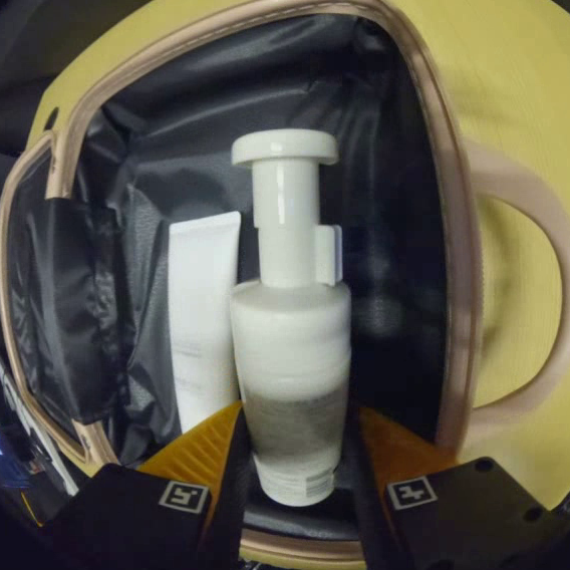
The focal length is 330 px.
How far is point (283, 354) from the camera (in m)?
0.10
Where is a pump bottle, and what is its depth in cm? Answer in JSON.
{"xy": [291, 365], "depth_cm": 9.6}
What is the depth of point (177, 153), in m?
0.20
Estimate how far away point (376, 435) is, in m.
0.11
